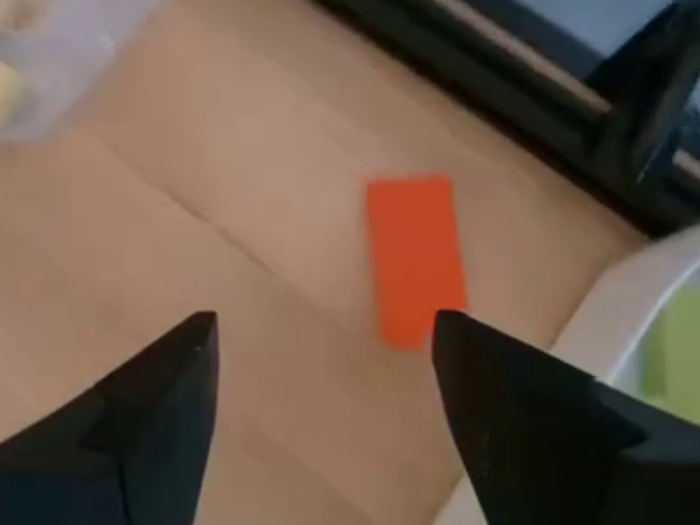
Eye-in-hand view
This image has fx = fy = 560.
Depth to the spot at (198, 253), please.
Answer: 21.6 centimeters
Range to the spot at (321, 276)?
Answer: 22.1 centimeters
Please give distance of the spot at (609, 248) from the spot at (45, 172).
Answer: 22.9 centimeters
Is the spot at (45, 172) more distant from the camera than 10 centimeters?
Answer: yes
